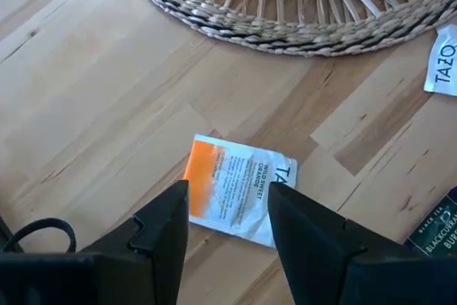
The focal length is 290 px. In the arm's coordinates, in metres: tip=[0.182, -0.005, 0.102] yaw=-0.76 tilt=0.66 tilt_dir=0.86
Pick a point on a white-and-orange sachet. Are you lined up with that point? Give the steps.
White-and-orange sachet: pixel (237, 192)
Where the gripper would land if lowered vertically: (227, 216)
Offset right in the picture ≈ 0.007 m
Offset up in the picture ≈ 0.016 m
Picture right, in the arm's axes = (cos(yaw), sin(yaw)) = (cos(-0.76), sin(-0.76)) = (0.725, -0.689)
Picture up, in the arm's axes = (-sin(yaw), cos(yaw)) = (0.689, 0.725)
Move = offset right * picture right + offset up * picture up = 0.007 * (0.725, -0.689) + 0.016 * (0.689, 0.725) = (0.016, 0.007) m
New position = tip + move = (0.182, -0.005) + (0.016, 0.007) = (0.198, 0.002) m
Length of the move = sqrt(0.016^2 + 0.007^2) = 0.017 m
Lined up (within 0.02 m)? 0.017 < 0.02, so yes
